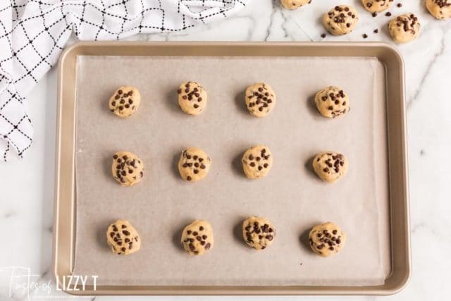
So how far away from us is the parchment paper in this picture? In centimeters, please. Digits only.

93

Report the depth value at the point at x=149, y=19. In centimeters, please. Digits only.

95

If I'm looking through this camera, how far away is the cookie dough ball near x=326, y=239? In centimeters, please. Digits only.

90

